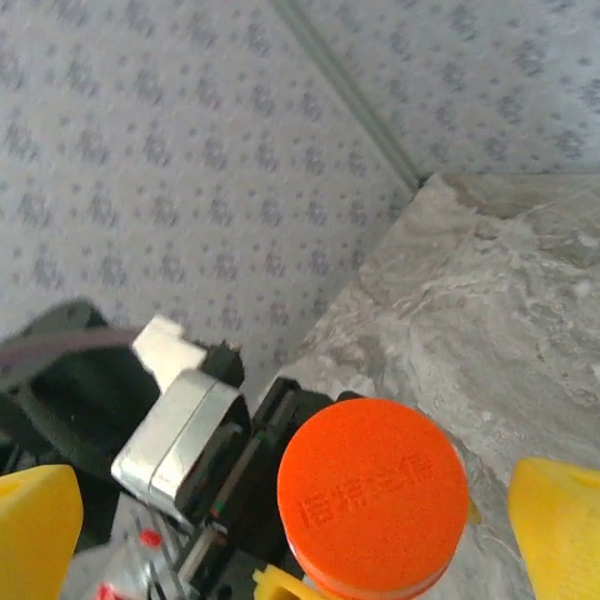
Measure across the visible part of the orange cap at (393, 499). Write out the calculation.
Physical size ~ 4.9 cm
Edge pixels: (278, 499), (468, 499)
Size in pixels = 468 - 278 = 190 px
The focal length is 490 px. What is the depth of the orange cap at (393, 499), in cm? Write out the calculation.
Distance from the camera = focal length * physical size / size in pixels = 490 * 4.9 / 190 = 12.6 cm
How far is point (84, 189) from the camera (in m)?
0.669
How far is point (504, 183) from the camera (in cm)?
71.0
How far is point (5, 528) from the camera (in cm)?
7.1
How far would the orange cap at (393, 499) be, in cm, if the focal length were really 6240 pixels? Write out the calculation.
Distance from the camera = focal length * physical size / size in pixels = 6240 * 4.9 / 190 = 160.9 cm
